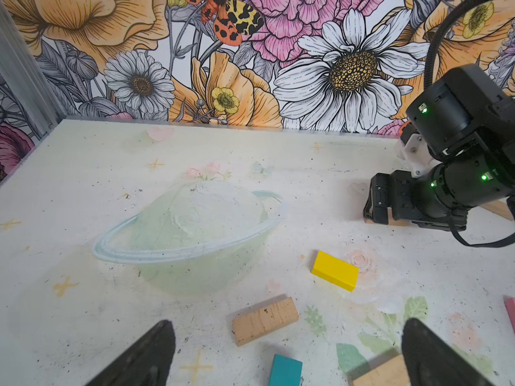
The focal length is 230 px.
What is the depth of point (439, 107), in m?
0.231
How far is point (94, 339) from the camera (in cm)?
25.0
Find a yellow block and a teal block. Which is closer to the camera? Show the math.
Yellow block: pixel (334, 270), depth ≈ 32.5 cm
Teal block: pixel (285, 372), depth ≈ 22.9 cm
Compare the depths: 22.9 < 32.5
Closer: teal block
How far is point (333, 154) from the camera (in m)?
0.525
